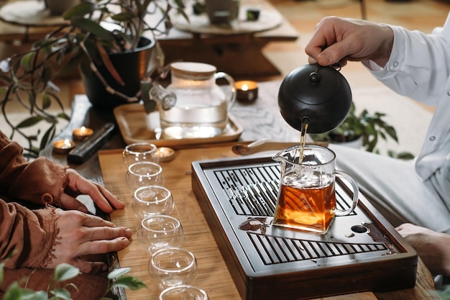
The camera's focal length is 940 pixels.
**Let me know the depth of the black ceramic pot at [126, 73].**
Roughly 178.8 cm.

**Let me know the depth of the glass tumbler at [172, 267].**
Roughly 123.9 cm.

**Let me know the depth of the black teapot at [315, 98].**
Roughly 127.9 cm.

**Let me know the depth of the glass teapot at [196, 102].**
Roughly 167.1 cm.

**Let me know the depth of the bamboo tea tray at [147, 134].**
Roughly 168.3 cm.

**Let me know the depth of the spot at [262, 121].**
Roughly 177.5 cm.

